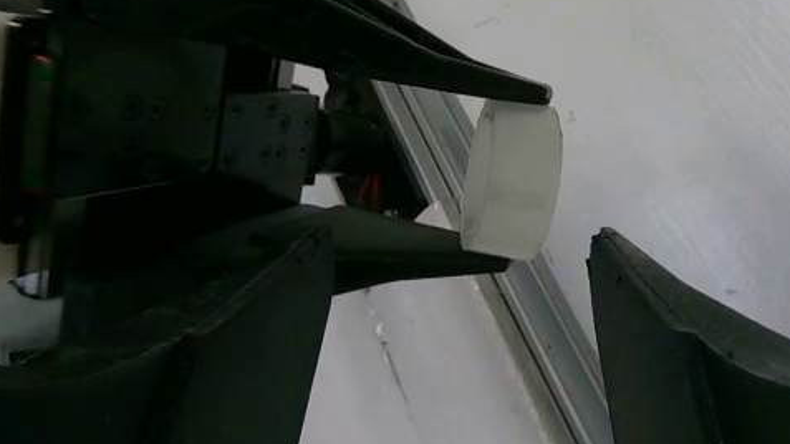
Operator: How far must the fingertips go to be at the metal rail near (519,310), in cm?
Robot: roughly 36.6cm
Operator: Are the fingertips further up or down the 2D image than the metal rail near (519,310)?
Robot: up
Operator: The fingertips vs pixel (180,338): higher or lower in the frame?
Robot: higher
